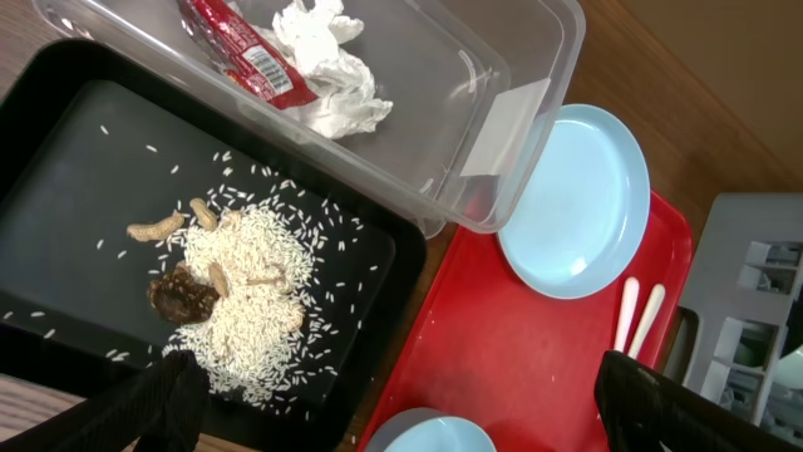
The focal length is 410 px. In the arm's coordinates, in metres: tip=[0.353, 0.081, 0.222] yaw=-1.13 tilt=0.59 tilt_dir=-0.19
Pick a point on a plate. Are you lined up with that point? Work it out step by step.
Plate: at (572, 231)
Going straight down, the gripper lands at: (288, 274)
Gap right in the image: about 0.279 m
Gap up in the image: about 0.035 m
Image right, in the arm's axes = (cos(yaw), sin(yaw)) = (cos(-1.13), sin(-1.13)) = (0.427, -0.904)
Image up, in the arm's axes = (-sin(yaw), cos(yaw)) = (0.904, 0.427)
Move = gap right * image right + gap up * image up = 0.279 * (0.427, -0.904) + 0.035 * (0.904, 0.427) = (0.151, -0.237) m
Goal = tip + move = (0.353, 0.081) + (0.151, -0.237) = (0.504, -0.156) m
Distance to move = sqrt(0.151^2 + (-0.237)^2) = 0.281 m
Lined up (within 0.02 m)? 0.281 >= 0.02, so no
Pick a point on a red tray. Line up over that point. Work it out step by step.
Red tray: at (499, 358)
Going straight down, the gripper lands at: (288, 274)
Gap right in the image: about 0.196 m
Gap up in the image: about -0.087 m
Image right, in the arm's axes = (cos(yaw), sin(yaw)) = (cos(-1.13), sin(-1.13)) = (0.427, -0.904)
Image up, in the arm's axes = (-sin(yaw), cos(yaw)) = (0.904, 0.427)
Move = gap right * image right + gap up * image up = 0.196 * (0.427, -0.904) + (-0.087) * (0.904, 0.427) = (0.005, -0.214) m
Goal = tip + move = (0.353, 0.081) + (0.005, -0.214) = (0.358, -0.133) m
Distance to move = sqrt(0.005^2 + (-0.214)^2) = 0.214 m
Lined up before the move (within 0.02 m)? 0.214 >= 0.02, so no
